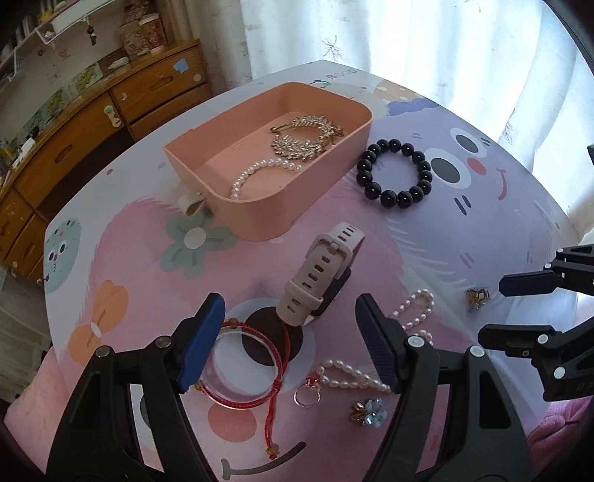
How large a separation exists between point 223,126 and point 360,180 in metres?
0.152

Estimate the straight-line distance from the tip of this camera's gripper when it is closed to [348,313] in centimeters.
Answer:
4.7

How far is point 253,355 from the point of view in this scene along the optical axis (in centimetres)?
13.5

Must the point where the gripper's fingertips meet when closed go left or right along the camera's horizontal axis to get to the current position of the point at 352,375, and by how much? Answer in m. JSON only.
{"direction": "right", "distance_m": 0.040}

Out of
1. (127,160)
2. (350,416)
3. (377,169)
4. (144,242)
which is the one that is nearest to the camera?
(350,416)

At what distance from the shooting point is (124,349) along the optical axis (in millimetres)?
134

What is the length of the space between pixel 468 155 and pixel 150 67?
0.857m

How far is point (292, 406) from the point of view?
0.115m

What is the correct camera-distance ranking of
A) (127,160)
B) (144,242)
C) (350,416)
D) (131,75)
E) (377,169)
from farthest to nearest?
(131,75) → (127,160) → (377,169) → (144,242) → (350,416)

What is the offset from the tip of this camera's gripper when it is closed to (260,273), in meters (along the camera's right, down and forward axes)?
(-0.022, -0.005, 0.035)

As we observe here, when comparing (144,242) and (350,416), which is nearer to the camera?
(350,416)

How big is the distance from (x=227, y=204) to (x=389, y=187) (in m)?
0.149

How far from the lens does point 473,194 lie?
192 millimetres

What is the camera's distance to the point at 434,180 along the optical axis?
8.02 inches

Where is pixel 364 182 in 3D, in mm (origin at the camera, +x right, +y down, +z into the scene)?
(65, -45, 193)

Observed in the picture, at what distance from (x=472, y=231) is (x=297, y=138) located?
0.208m

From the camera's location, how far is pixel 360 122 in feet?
0.698

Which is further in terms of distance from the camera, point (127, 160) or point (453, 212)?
point (127, 160)

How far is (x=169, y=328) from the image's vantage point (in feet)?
0.476

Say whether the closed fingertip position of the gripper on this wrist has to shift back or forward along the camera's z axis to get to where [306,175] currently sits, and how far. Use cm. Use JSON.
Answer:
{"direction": "forward", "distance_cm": 2.6}

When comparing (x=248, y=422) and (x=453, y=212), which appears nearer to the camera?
(x=248, y=422)

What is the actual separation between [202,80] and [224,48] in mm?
208

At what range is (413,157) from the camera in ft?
0.695

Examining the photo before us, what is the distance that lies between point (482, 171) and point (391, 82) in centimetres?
25.6

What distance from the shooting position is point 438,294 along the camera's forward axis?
0.145 meters

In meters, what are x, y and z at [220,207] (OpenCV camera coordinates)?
(-0.049, -0.018, 0.155)

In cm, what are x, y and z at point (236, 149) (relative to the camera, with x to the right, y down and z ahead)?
(-6.1, -9.4, 24.0)
